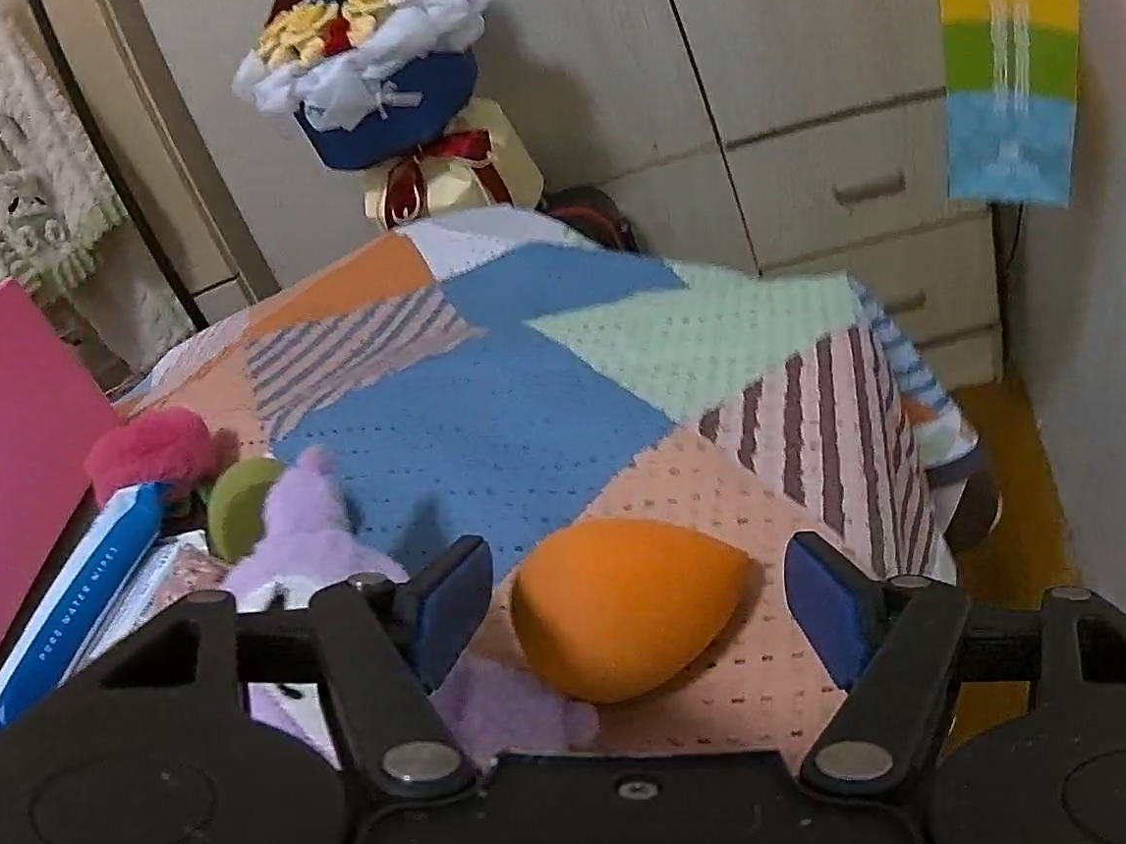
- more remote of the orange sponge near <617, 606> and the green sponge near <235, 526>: green sponge
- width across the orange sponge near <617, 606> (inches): 1.7
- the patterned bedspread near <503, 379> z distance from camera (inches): 10.5
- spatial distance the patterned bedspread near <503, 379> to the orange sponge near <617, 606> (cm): 14.1
